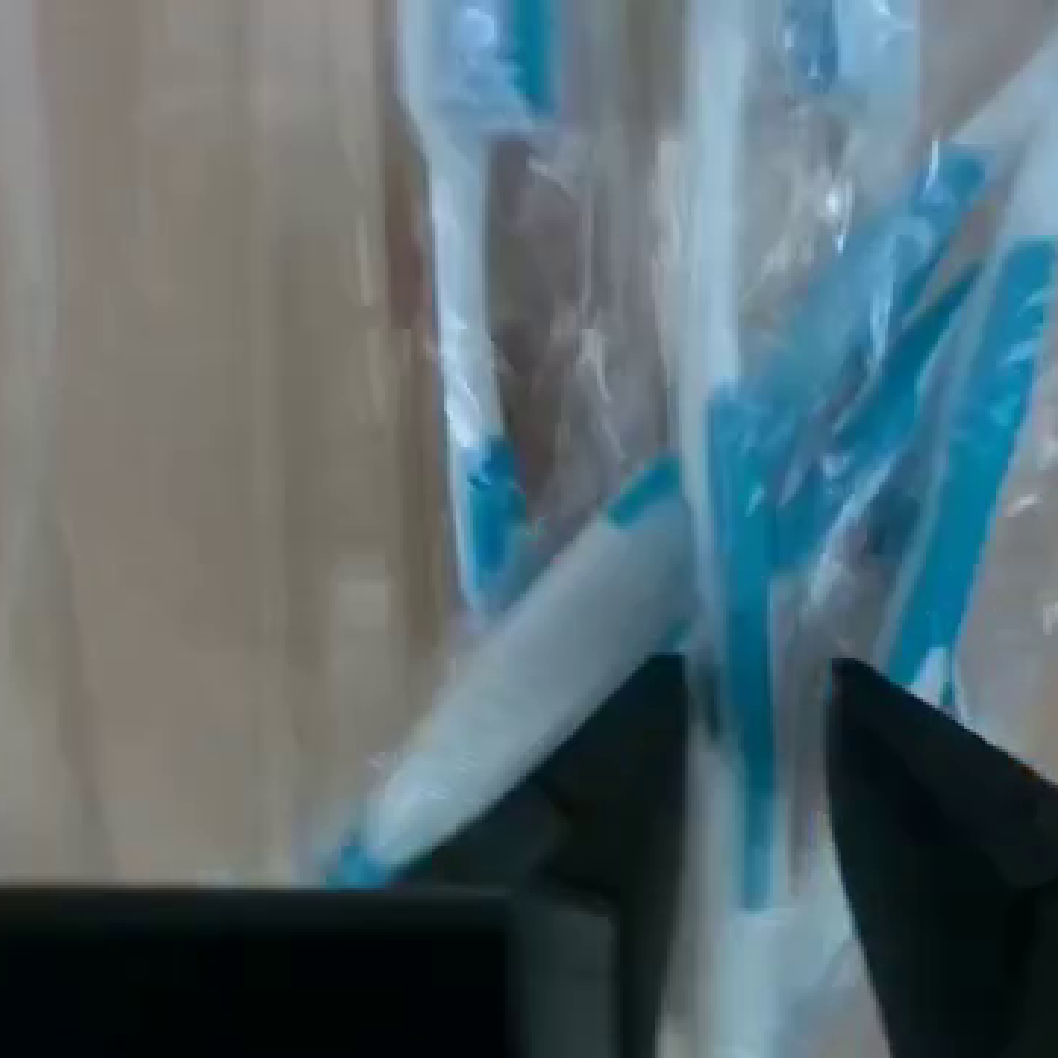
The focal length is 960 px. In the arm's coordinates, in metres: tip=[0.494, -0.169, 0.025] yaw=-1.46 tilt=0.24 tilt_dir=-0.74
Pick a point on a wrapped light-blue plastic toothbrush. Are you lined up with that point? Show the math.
Wrapped light-blue plastic toothbrush: pixel (739, 559)
Where the gripper would land: (755, 687)
Gap right in the picture ≈ -0.002 m
Gap up in the picture ≈ 0.015 m
Picture right, in the arm's axes = (cos(yaw), sin(yaw)) = (cos(-1.46), sin(-1.46)) = (0.111, -0.994)
Picture up, in the arm's axes = (-sin(yaw), cos(yaw)) = (0.994, 0.111)
Move = gap right * picture right + gap up * picture up = -0.002 * (0.111, -0.994) + 0.015 * (0.994, 0.111) = (0.015, 0.004) m
New position = tip + move = (0.494, -0.169) + (0.015, 0.004) = (0.509, -0.165) m
Length of the move = sqrt(0.015^2 + 0.004^2) = 0.016 m
Lined up (within 0.02 m)? 0.016 < 0.02, so yes
